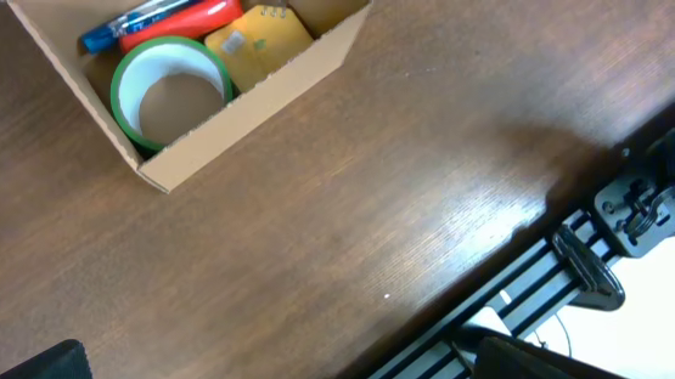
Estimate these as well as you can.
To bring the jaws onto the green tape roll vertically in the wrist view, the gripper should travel 0.05 m up.
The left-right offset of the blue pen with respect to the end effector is 0.15 m left.
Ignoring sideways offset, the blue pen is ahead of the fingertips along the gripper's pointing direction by 0.27 m.
